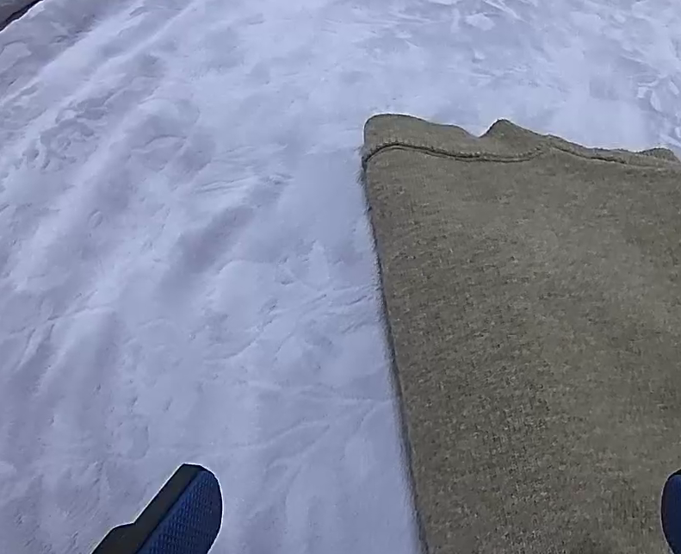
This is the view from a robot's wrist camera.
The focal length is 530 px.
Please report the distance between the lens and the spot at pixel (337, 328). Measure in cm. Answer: 22 centimeters
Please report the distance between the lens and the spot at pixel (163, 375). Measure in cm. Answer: 21 centimeters
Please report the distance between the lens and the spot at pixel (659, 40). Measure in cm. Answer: 34 centimeters
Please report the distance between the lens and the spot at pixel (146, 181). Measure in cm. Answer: 27 centimeters
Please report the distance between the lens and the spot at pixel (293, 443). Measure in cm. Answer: 20 centimeters
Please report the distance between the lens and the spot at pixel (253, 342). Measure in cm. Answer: 22 centimeters
